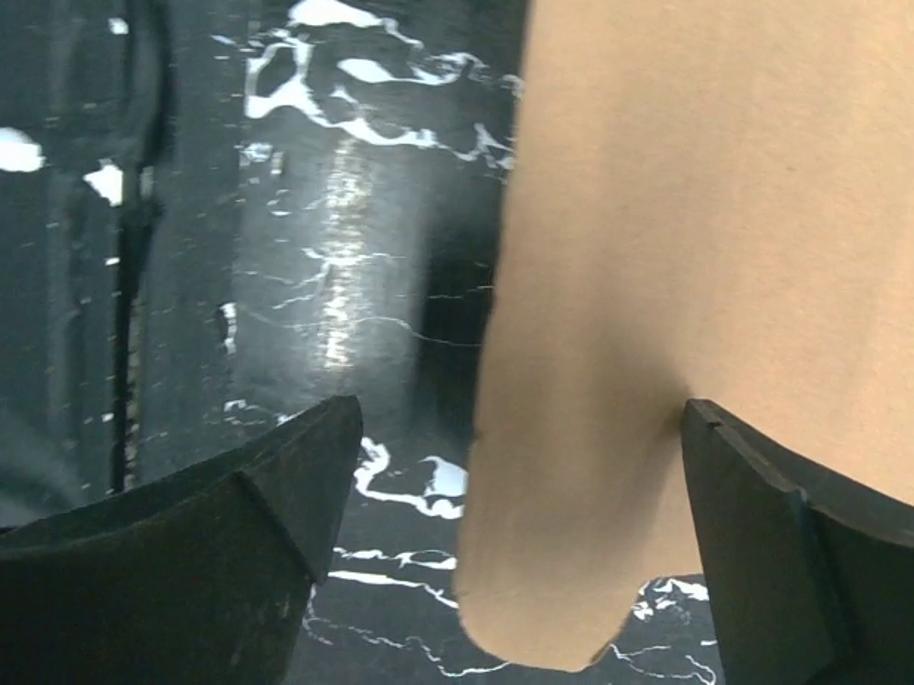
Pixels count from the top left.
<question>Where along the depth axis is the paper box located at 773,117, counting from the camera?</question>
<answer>Roughly 14 centimetres from the viewpoint.</answer>
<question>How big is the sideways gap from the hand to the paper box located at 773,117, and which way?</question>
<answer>Looks like 6 centimetres right.</answer>
